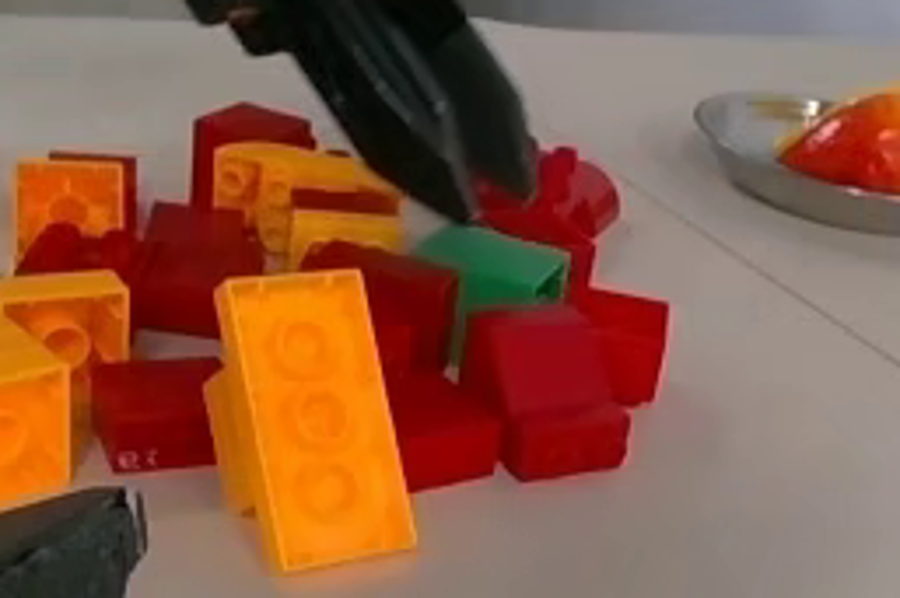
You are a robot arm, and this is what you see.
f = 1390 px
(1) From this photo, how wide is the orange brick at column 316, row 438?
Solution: 35 mm
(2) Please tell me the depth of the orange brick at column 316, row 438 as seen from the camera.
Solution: 306 mm
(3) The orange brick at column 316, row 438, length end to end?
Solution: 64 mm
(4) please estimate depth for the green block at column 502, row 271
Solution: 394 mm
